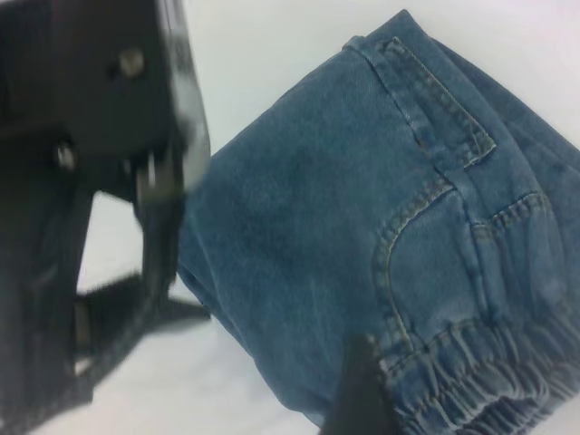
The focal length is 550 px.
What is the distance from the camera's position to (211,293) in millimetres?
373

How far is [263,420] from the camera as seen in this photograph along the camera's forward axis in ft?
1.18

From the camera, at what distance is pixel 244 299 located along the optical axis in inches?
14.06

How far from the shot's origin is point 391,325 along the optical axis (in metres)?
0.32

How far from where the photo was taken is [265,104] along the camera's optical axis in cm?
43.9

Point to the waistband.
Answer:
[480,391]

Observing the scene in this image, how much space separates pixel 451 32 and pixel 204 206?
0.22 meters

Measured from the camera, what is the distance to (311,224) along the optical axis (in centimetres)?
35.7

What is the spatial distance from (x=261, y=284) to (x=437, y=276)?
0.11 metres

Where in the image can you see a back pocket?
(518, 256)

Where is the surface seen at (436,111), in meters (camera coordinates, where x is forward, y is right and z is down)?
(0.361, 0.098, -0.072)

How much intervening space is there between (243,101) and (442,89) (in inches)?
6.21

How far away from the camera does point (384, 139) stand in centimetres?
36.1

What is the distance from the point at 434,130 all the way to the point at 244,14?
211mm

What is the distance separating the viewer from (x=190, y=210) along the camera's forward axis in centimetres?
37.4

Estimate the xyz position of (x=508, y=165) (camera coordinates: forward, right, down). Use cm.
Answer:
(33.9, 13.7, -3.5)
